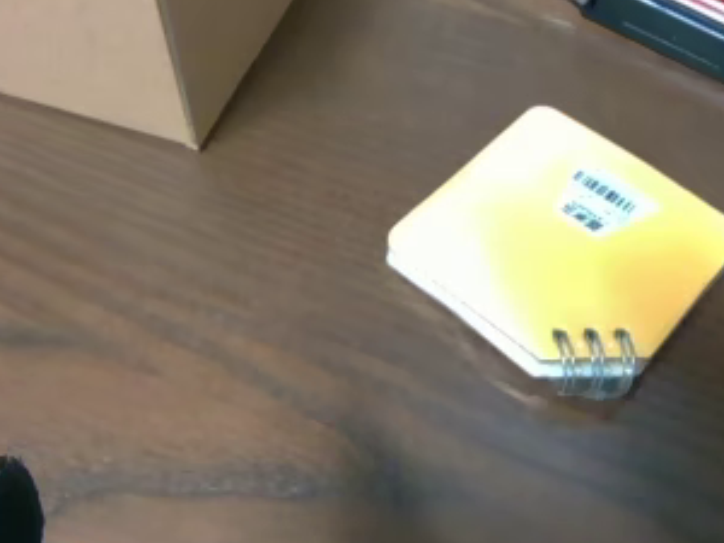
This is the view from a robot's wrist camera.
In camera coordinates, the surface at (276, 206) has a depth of 9.9 in.
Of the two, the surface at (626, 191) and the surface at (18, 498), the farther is the surface at (626, 191).
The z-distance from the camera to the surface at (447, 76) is 11.1 in.
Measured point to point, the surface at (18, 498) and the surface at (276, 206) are 6.4 in apart.
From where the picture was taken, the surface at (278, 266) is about 9.4 in away.
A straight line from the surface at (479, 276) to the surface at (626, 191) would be 2.2 in long.
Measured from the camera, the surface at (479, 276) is 8.7 in away.
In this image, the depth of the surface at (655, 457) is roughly 8.2 in.
